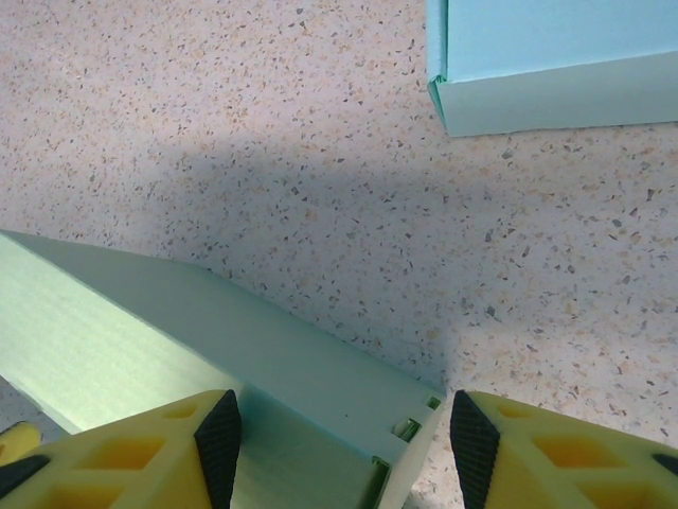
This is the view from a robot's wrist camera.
Q1. aim check on the small light blue box at [551, 64], tolerance 1.8 inches
A1. no

Q2. Work out how far the small light blue box at [551, 64] is from the camera's viewpoint. (Unit: inches) No need to be exact.
A2. 5

